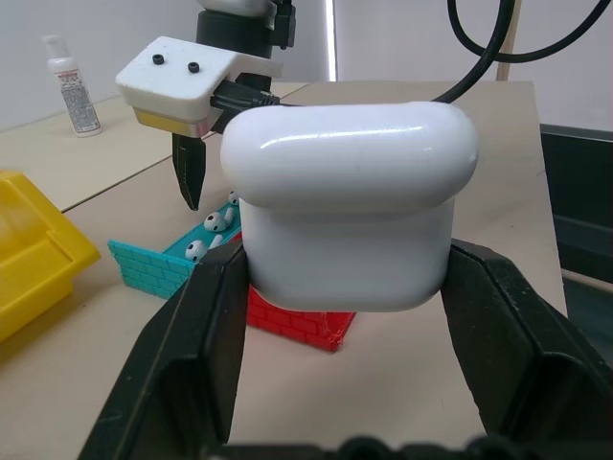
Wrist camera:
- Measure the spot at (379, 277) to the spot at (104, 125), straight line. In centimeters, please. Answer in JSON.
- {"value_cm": 61.3}
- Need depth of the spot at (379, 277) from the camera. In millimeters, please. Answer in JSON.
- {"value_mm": 87}
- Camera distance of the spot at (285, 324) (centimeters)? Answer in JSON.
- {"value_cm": 17.6}
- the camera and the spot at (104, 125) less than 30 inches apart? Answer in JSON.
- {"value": true}
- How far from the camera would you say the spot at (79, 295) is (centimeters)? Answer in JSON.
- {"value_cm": 22.3}
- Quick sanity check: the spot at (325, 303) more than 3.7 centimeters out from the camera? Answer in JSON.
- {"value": true}
